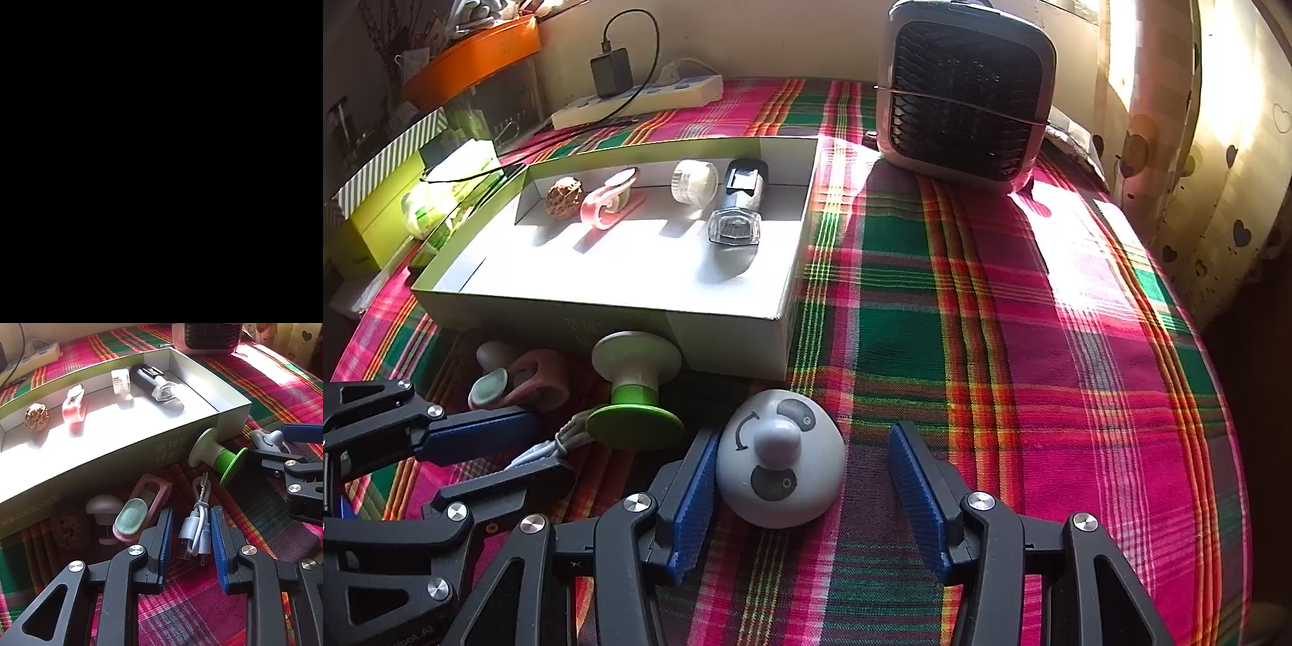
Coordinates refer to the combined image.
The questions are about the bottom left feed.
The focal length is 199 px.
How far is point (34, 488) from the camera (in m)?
0.091
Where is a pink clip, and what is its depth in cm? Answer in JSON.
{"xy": [74, 407], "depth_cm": 16.2}
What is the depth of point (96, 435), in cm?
16.7
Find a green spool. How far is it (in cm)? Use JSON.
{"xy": [218, 459], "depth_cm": 13.4}
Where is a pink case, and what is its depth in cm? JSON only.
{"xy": [140, 510], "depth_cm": 10.6}
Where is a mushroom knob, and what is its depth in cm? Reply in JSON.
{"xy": [103, 507], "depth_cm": 10.4}
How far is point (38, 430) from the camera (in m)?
0.158
